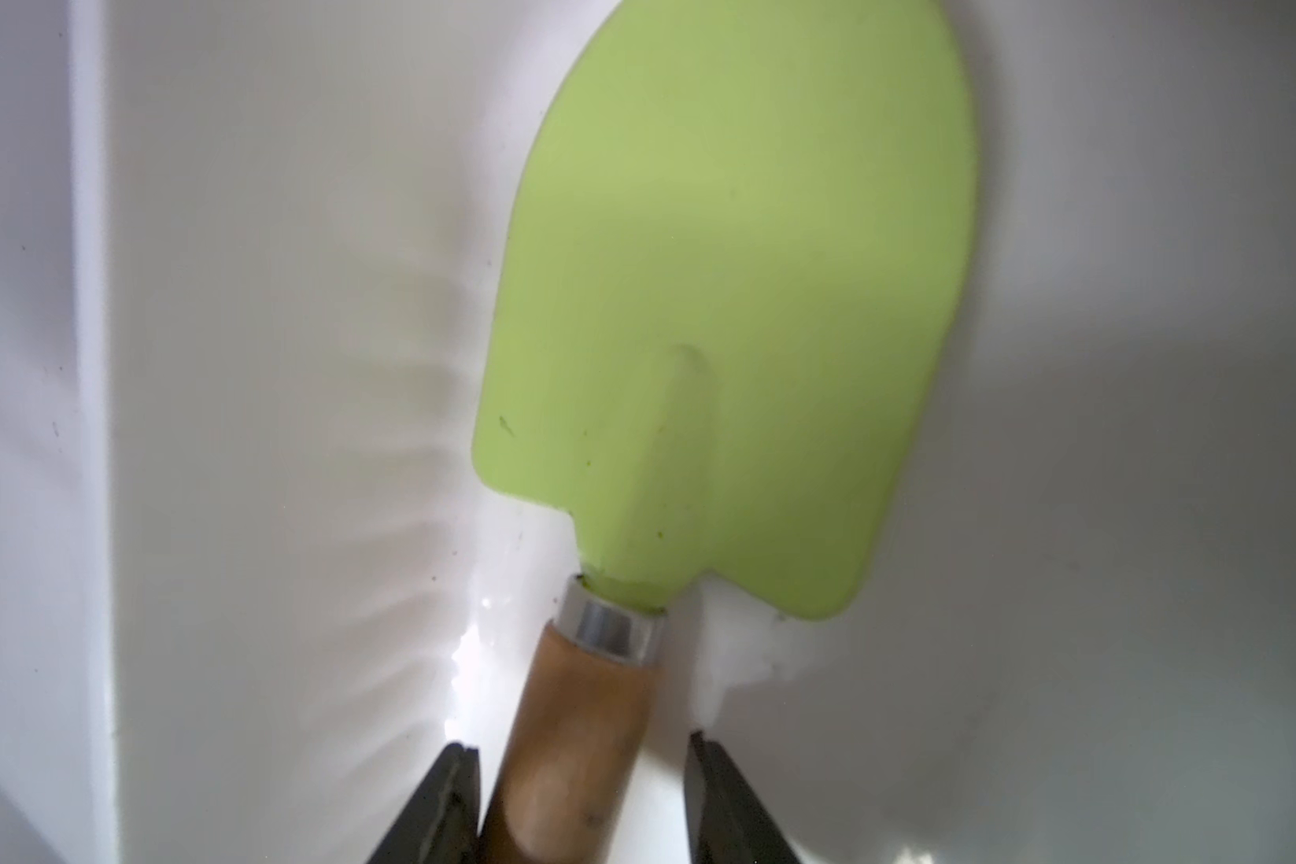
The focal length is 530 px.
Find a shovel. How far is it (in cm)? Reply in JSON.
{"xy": [739, 250], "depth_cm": 8.0}
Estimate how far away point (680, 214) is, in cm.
8.1
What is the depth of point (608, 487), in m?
0.090
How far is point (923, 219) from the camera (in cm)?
7.2
